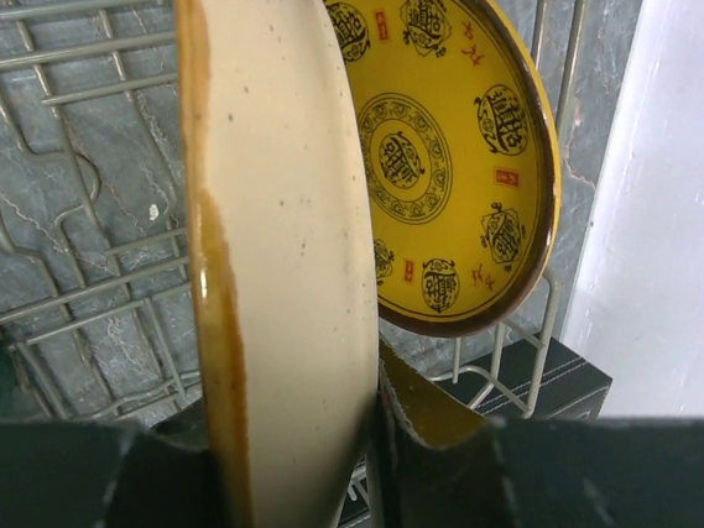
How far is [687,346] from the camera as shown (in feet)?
1.416

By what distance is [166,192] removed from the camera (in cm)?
22.8

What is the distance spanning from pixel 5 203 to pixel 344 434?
0.624 feet

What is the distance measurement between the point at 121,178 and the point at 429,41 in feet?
0.477

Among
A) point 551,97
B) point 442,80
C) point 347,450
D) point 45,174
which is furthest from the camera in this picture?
point 551,97

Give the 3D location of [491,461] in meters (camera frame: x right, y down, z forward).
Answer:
(0.011, 0.016, 0.040)

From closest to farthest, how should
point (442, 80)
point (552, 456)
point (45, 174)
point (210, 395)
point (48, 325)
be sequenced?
point (552, 456) → point (210, 395) → point (442, 80) → point (45, 174) → point (48, 325)

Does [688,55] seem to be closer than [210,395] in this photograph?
No

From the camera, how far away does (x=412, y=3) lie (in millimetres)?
159

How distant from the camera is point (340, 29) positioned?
0.188m

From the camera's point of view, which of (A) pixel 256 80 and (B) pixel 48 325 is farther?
(B) pixel 48 325

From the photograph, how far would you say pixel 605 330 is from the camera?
0.499 m

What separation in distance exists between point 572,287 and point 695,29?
23.4 cm

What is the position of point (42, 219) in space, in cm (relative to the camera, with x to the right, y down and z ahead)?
(-13.6, -2.0, 20.6)

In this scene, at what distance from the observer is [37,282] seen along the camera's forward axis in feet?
0.707

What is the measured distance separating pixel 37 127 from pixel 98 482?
205mm

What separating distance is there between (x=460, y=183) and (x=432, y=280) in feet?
0.157

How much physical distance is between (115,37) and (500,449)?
8.39 inches

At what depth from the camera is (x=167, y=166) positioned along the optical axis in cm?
22.3

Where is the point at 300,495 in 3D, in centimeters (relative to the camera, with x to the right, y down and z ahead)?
(-0.8, 3.6, 7.5)

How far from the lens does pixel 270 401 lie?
0.067 m

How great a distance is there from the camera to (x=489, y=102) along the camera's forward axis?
15.6 centimetres

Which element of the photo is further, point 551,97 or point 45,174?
point 551,97
